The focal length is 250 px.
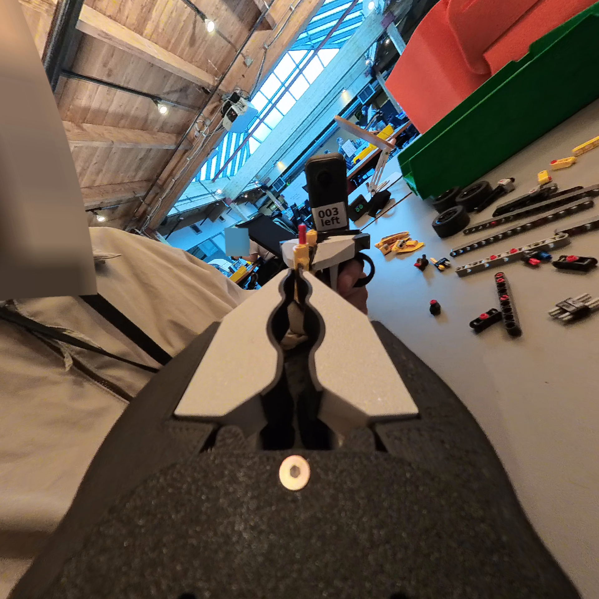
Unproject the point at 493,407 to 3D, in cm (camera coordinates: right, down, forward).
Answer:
(12.1, 6.7, 15.7)

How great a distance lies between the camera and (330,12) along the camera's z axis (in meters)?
4.810

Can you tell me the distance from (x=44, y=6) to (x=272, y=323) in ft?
11.248

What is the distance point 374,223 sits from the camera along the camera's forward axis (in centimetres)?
70.3

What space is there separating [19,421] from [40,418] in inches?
0.45

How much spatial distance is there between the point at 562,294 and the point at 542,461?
0.123 meters

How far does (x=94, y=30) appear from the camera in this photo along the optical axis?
7.393ft

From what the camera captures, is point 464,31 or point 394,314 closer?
point 394,314

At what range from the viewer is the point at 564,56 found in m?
0.338

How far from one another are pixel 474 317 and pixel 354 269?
0.369 ft

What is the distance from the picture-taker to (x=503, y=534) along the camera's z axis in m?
0.045

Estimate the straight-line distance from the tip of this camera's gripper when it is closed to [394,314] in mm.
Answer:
196

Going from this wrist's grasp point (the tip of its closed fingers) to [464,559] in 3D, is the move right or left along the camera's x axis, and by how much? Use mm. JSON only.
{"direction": "right", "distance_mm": 27}

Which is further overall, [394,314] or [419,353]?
[394,314]

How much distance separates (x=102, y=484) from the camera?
5.1 centimetres

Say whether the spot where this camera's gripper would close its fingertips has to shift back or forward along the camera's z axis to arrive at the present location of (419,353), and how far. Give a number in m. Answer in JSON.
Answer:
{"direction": "forward", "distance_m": 0.079}

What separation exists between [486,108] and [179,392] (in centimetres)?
54.1

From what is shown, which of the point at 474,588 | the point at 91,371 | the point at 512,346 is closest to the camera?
the point at 474,588

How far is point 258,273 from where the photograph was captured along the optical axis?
3.769 meters

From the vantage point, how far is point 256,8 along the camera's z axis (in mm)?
3713

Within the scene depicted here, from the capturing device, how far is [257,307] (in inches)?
4.06

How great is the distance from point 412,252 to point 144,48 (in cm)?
403.8

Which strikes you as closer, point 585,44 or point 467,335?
point 467,335

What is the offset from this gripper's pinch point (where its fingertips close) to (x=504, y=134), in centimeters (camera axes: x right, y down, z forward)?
(32.3, -24.4, 24.2)

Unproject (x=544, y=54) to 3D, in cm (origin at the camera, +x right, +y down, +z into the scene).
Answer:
(33.0, -33.0, 33.9)

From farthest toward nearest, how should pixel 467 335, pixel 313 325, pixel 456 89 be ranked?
pixel 456 89 → pixel 467 335 → pixel 313 325

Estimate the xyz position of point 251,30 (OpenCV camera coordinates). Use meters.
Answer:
(-0.759, -4.234, 3.959)
